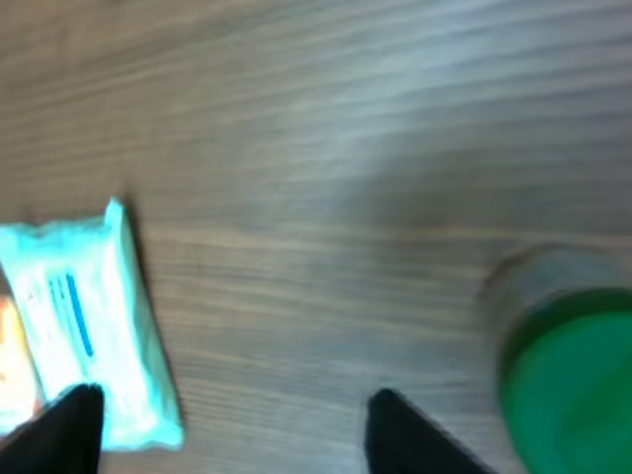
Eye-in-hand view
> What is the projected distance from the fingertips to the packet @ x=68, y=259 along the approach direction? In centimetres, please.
Estimated 17.1cm.
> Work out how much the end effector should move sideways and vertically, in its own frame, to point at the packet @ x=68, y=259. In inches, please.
You'd move 3.4in to the left and 2.6in down.
